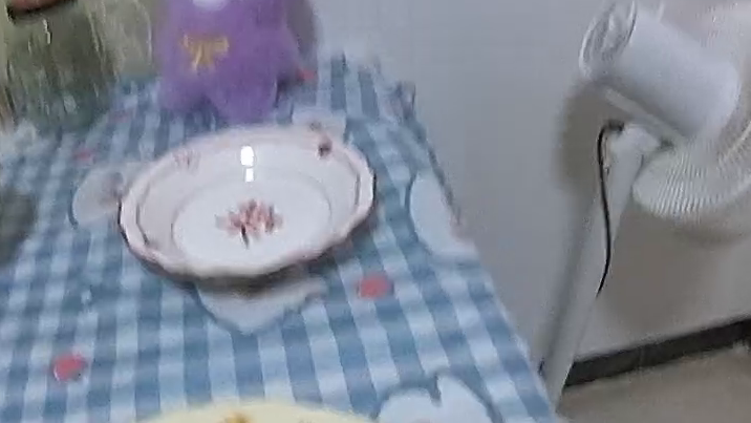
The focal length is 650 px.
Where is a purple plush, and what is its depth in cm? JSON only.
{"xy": [227, 47], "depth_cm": 53.9}
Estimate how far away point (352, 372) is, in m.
0.35
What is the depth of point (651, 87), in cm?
56.8
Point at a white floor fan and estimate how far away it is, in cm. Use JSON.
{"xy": [728, 109], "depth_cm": 56.8}
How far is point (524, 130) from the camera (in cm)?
80.1
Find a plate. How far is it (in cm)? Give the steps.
Location: (238, 204)
Endpoints: (124, 236), (370, 171)
Size in pixels = √((370 − 124)² + (236 − 171)²) = 254 px
True size ≈ 17.2 cm
Depth = focal length × true size / size in pixels = 650 × 17.2 / 254 = 44.0 cm
